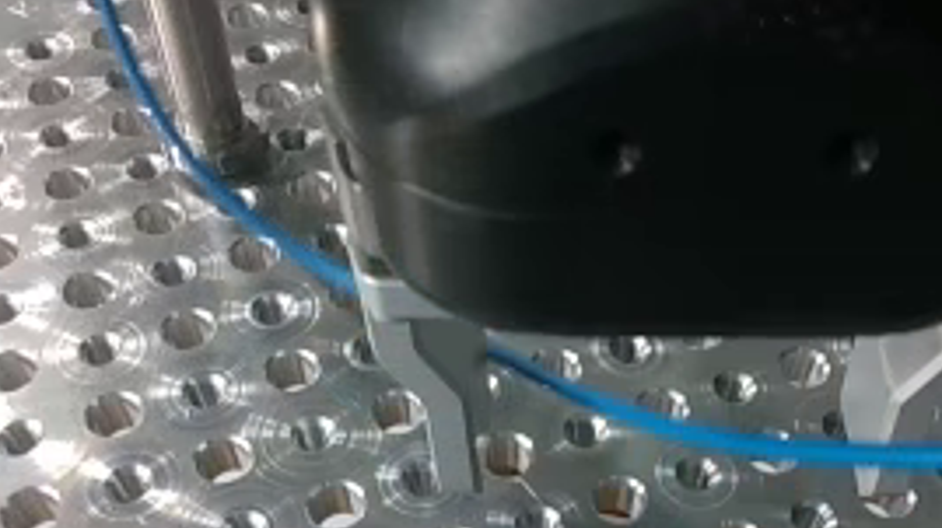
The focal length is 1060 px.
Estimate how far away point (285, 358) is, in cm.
18.4
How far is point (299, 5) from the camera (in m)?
0.240
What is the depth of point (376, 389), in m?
0.180
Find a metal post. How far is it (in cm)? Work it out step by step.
Location: (215, 124)
Opposite edges: (167, 74), (230, 55)
Span in pixels = √((230 - 167)² + (74 - 55)²) = 66 px
True span ≈ 1.2 cm
Distance from the camera = focal length × true span / span in pixels = 1060 × 1.2 / 66 = 19.3 cm
